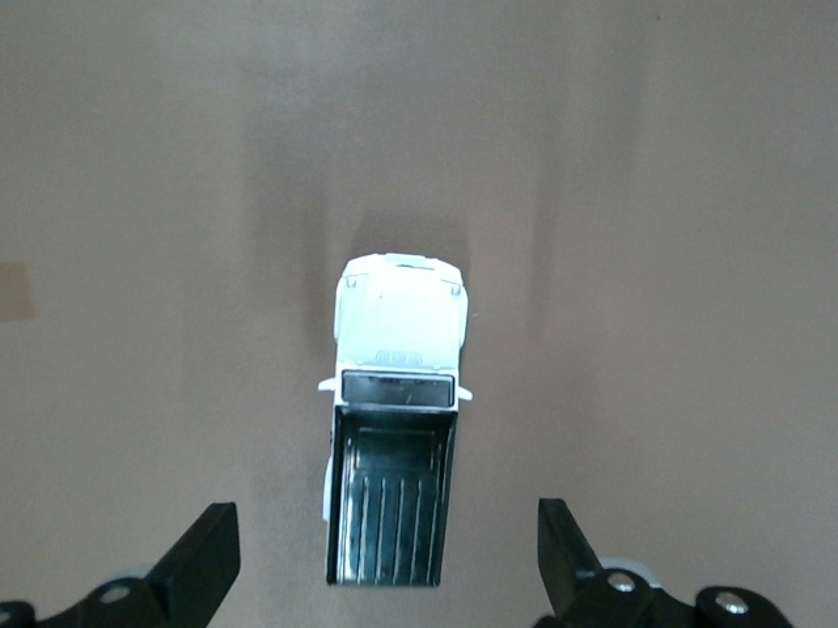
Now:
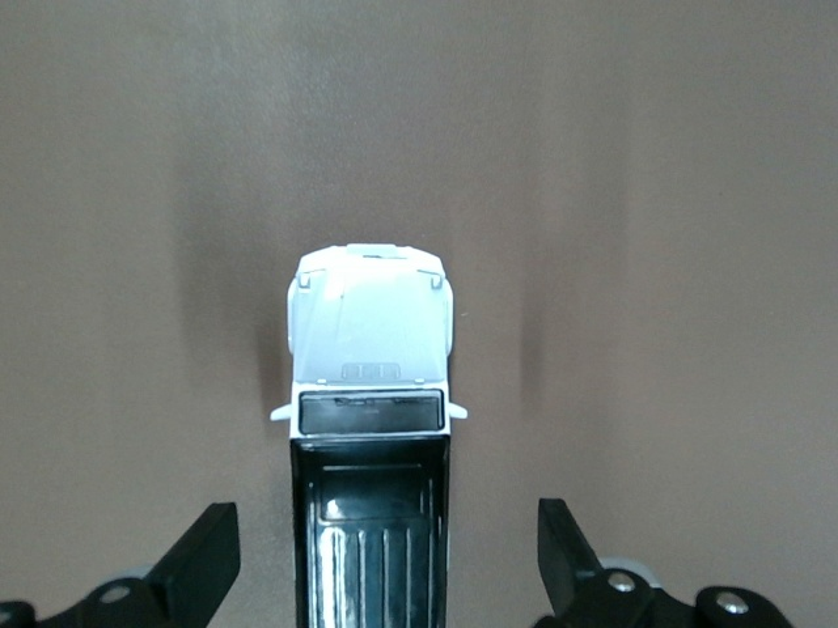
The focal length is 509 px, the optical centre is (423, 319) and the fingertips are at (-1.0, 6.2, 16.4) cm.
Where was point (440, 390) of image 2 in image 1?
[452, 376]
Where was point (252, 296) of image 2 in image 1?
[306, 289]
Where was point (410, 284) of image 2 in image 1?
[434, 290]
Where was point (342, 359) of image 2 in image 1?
[377, 346]
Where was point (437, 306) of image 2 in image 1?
[455, 309]
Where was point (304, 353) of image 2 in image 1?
[347, 339]
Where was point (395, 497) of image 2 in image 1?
[411, 456]
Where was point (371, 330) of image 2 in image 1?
[403, 326]
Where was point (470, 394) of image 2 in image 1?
[476, 381]
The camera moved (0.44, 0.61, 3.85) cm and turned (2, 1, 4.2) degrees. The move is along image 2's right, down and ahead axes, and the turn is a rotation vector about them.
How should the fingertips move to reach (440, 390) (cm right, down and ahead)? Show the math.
In image 1: (452, 376)
Lens distortion: small
Corrected for the turn = (452, 376) rotated by (-2, -1, -4.2) degrees = (448, 392)
Parallax in x = 448 - 440 = 8 px, too small to triangulate
Depth by eye ~ 14.8 cm
Right of the camera = (x - centre x) * depth / focal length = (440 - 423) * 14.8 / 509 = 0.5 cm
Down from the camera = (y - centre y) * depth / focal length = (390 - 319) * 14.8 / 509 = 2.1 cm
From the fingertips = (right, down, depth) - fingertips = (0.5, 2.1, 14.8) - (-1.0, 6.2, 16.4) = (1.5, -4.1, -1.6) cm
Between the fingers? no
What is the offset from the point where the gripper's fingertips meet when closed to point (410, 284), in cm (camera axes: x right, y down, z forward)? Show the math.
In image 1: (434, 290)
Lens distortion: small
Corrected for the turn = (434, 290) rotated by (-2, -1, -4.2) degrees = (424, 307)
Parallax in y = 307 - 284 = 23 px
Pixels from centre = 307 - 319 = -12 px
Depth = (focal length * move down - pixels from centre * move ahead) / parallax = (509 * 0.61 - (-12) * 3.85) / 23 = (310.49 - (-46.2)) / 23 = 356.69 / 23 = 15.5 cm
Right of the camera = (x - centre x) * depth / focal length = (410 - 423) * 15.5 / 509 = -0.4 cm
Down from the camera = (y - centre y) * depth / focal length = (284 - 319) * 15.5 / 509 = -1.1 cm
From the fingertips = (right, down, depth) - fingertips = (-0.4, -1.1, 15.5) - (-1.0, 6.2, 16.4) = (0.6, -7.3, -0.9) cm
Between the fingers? no
